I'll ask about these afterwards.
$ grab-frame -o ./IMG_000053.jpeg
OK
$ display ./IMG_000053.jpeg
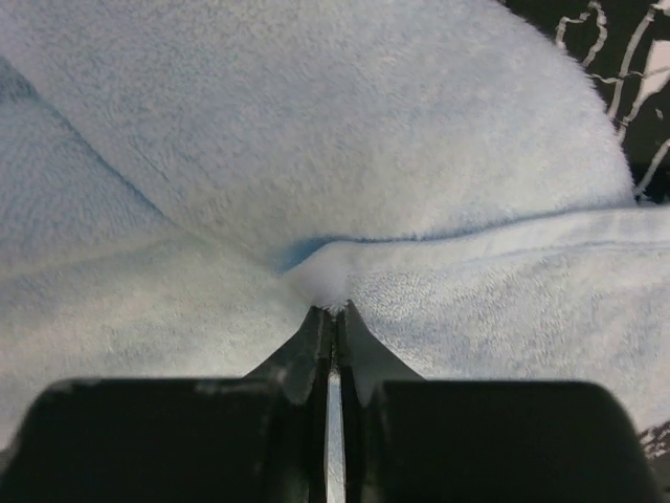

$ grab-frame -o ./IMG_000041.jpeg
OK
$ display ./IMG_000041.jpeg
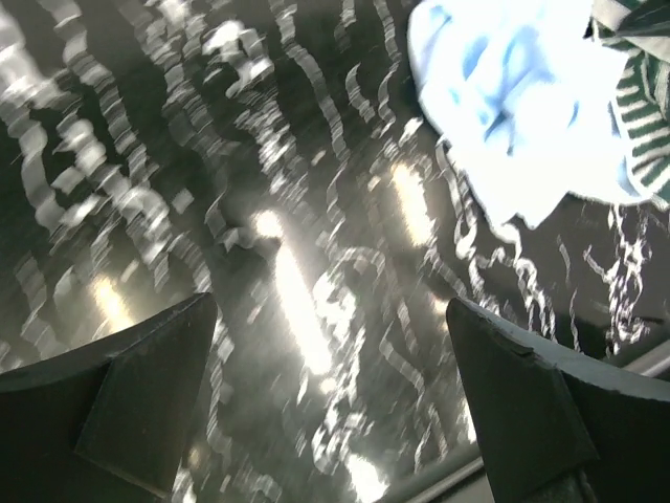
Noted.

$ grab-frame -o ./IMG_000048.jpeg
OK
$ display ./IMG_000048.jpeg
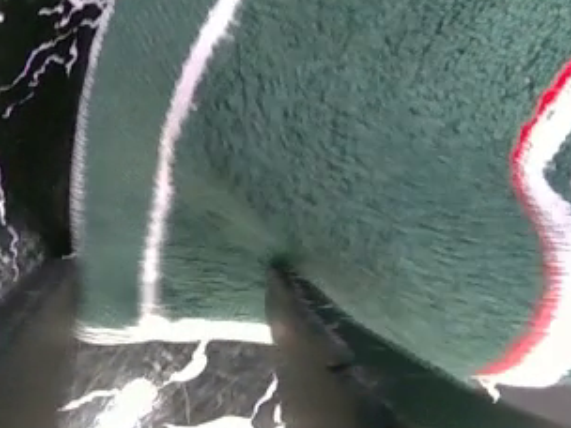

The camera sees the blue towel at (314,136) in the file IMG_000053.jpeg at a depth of 11 centimetres.
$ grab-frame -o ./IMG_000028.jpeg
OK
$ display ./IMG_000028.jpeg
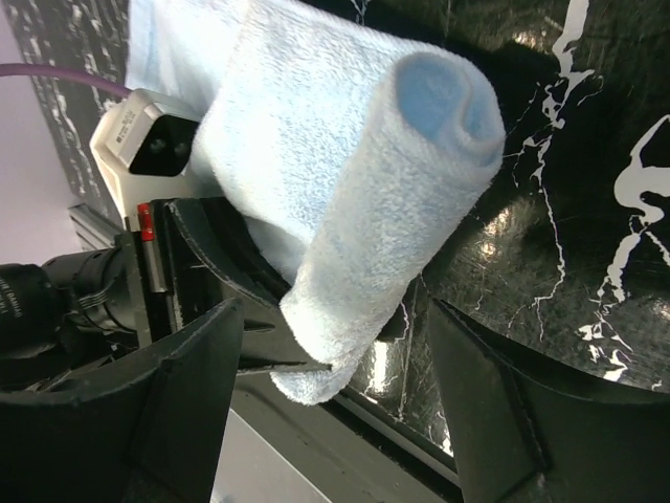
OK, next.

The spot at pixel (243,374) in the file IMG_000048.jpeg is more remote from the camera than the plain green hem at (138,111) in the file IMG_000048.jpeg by 5 centimetres.
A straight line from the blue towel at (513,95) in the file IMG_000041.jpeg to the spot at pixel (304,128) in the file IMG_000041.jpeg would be 15 centimetres long.
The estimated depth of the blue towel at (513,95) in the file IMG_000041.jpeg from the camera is 29 centimetres.
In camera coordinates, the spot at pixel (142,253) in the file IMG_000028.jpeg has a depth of 22 centimetres.
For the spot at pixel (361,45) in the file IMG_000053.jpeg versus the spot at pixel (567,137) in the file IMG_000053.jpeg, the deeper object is the spot at pixel (567,137) in the file IMG_000053.jpeg.
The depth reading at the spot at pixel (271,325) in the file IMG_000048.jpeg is 15 centimetres.
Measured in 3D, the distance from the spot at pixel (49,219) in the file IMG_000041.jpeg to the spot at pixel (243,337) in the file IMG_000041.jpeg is 15 centimetres.
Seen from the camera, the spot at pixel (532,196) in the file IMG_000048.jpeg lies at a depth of 16 centimetres.
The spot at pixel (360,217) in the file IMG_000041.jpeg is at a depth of 32 centimetres.
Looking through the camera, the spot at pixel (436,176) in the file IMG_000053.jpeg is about 13 centimetres away.
